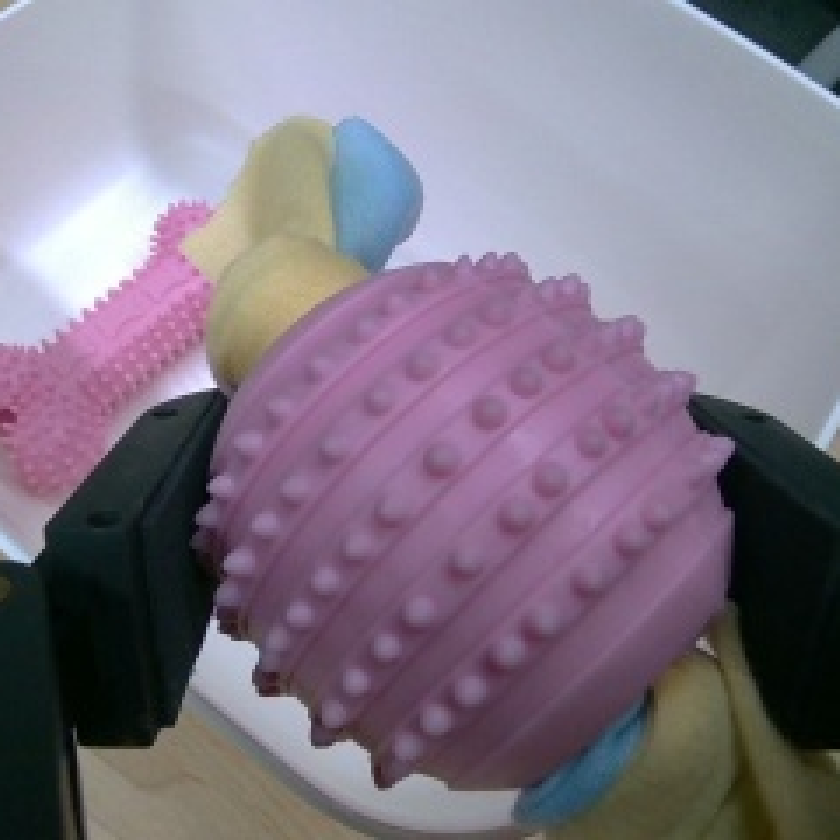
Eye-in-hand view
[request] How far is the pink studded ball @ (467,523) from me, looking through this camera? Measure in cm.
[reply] The camera is 6.4 cm from the pink studded ball @ (467,523).
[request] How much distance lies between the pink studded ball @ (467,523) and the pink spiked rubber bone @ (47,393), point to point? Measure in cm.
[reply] It's about 21.8 cm.
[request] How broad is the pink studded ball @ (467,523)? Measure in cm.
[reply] It measures about 4.7 cm.
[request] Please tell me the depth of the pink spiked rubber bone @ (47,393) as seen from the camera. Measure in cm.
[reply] I'd estimate 24.7 cm.
